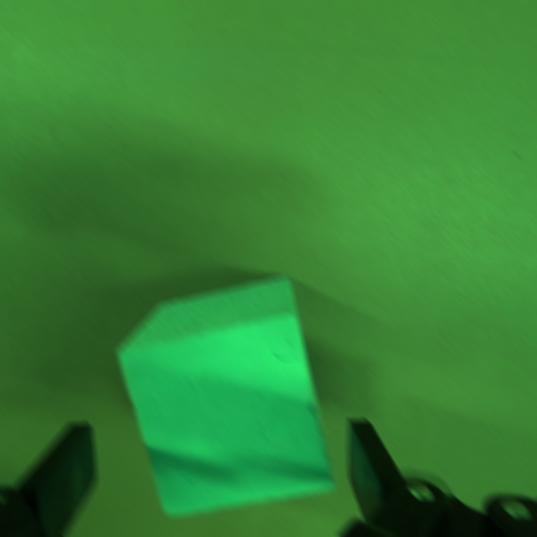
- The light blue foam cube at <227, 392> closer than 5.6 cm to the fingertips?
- yes
